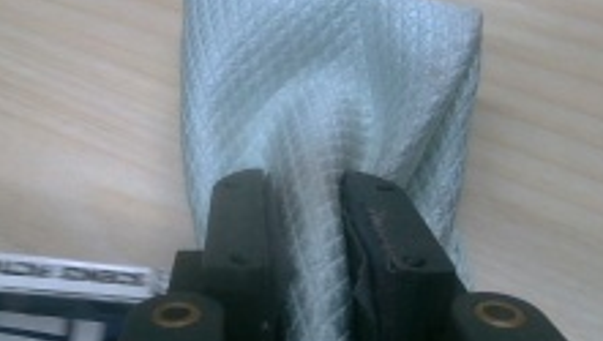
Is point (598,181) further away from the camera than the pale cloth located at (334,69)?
yep
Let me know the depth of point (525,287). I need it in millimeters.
Looks like 129 mm.
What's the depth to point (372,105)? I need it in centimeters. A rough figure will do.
Depth: 11 cm.
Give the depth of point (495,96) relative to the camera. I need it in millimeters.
It's roughly 148 mm from the lens.
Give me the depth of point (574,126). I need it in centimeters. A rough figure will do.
About 14 cm from the camera.
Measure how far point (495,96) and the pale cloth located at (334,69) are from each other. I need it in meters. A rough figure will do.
Roughly 0.05 m.
